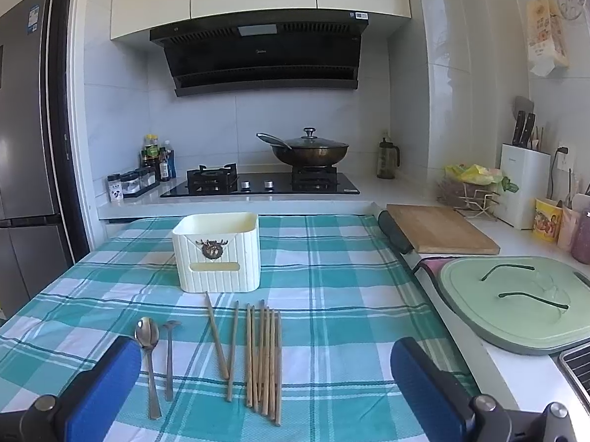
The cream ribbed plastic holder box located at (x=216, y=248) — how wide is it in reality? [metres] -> 0.158 metres
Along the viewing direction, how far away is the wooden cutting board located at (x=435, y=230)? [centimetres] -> 62.8 centimetres
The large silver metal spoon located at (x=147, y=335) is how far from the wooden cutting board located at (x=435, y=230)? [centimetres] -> 63.8 centimetres
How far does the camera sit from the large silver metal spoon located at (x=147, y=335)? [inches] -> 17.3 inches
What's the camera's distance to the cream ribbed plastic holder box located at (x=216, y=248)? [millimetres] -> 545 millimetres
